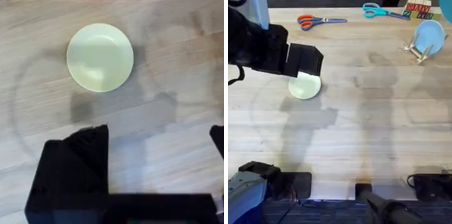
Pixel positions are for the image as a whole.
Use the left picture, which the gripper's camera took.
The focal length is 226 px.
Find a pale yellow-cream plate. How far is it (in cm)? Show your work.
Pixel: (99, 57)
Endpoints: (99, 23), (99, 92)
Apparent span = 92 - 23 = 69 px
Real span ≈ 11.6 cm
Depth = focal length × real span / apparent span = 226 × 11.6 / 69 = 38.0 cm
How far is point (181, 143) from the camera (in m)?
0.44
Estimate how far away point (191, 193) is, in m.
0.45
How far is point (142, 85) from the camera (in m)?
0.41
